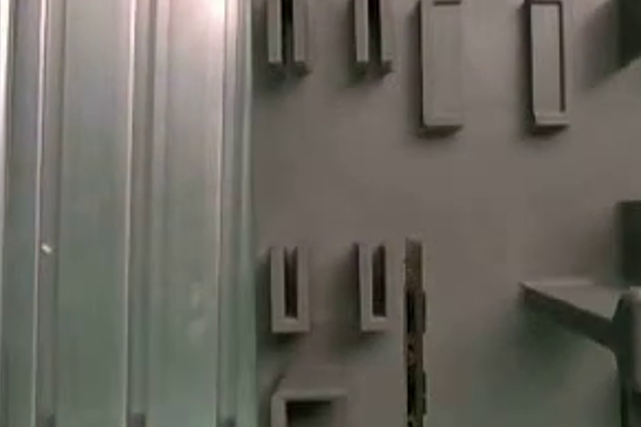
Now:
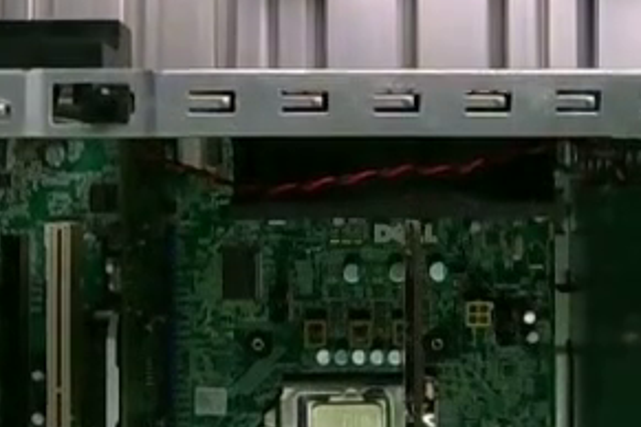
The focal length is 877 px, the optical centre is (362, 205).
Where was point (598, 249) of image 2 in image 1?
out of view
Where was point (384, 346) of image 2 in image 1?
out of view
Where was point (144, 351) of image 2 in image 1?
out of view
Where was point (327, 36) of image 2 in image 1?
out of view
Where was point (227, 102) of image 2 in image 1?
out of view
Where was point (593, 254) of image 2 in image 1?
out of view
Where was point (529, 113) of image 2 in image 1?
out of view
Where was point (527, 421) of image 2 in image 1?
out of view
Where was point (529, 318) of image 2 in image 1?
out of view
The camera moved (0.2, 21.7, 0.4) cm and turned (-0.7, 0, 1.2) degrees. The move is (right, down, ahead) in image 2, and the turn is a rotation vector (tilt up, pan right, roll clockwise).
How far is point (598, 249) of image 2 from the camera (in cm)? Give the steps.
Same point in image 1: out of view, so can't triangulate
Depth by eye ≈ 33.6 cm
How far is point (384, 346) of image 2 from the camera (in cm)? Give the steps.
Same point in image 1: out of view, so can't triangulate
Depth by eye ≈ 36.6 cm
